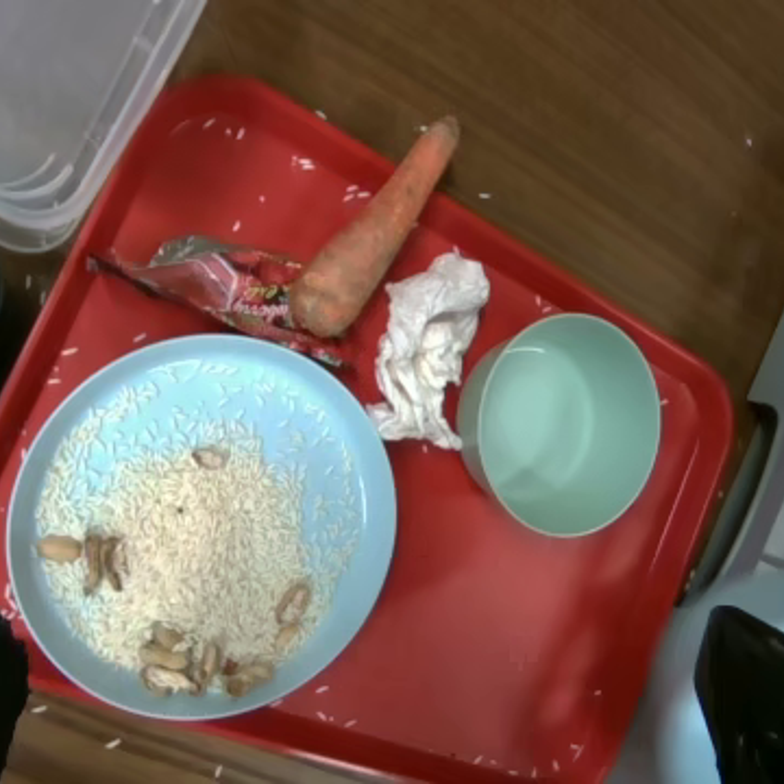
[request] The red tray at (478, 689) — how much sideways and how much up or down to line up?
A) 0.069 m to the left, then 0.266 m up
B) 0.069 m to the left, then 0.266 m down
C) 0.069 m to the right, then 0.266 m up
D) 0.069 m to the right, then 0.266 m down
[reply] D)
[request] Tool tip moves 0.4 m along its heading. Still short of the carrot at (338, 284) afterwards?
A) No
B) Yes
[reply] A)
[request] Tell me how much farther the gripper must advance to line up with the pale blue plate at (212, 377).
A) 0.241 m
B) 0.456 m
C) 0.128 m
D) 0.862 m
[reply] A)
[request] how far ahead of the gripper tips is the red tray along its axis
A) 0.156 m
B) 0.107 m
C) 0.225 m
D) 0.074 m
[reply] C)
[request] Determine the left-right offset of the carrot from the fingertips.
[reply] 0.011 m to the left
[request] For alignment with the pale blue plate, what lateral step should the arm take?
A) 0.072 m to the right
B) 0.072 m to the left
[reply] B)
